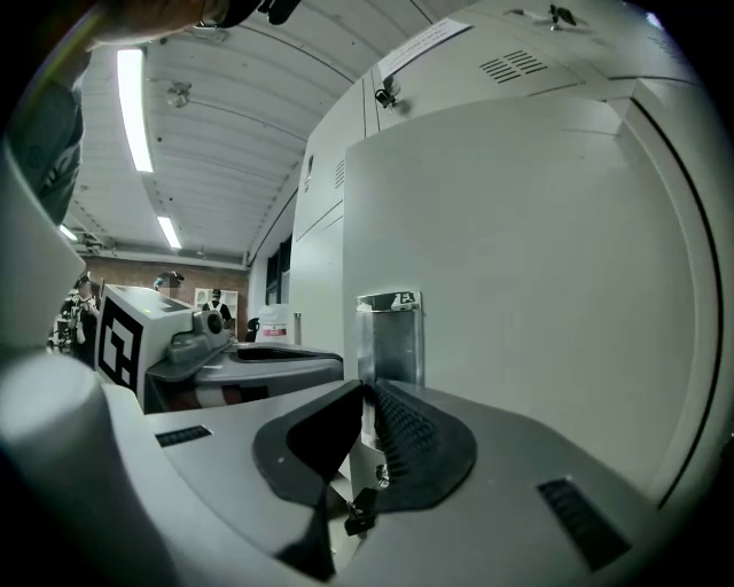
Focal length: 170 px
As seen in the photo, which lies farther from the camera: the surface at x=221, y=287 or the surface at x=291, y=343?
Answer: the surface at x=221, y=287
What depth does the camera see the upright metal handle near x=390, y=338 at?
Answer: 4.2 inches
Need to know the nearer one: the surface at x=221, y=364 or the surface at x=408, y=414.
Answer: the surface at x=408, y=414
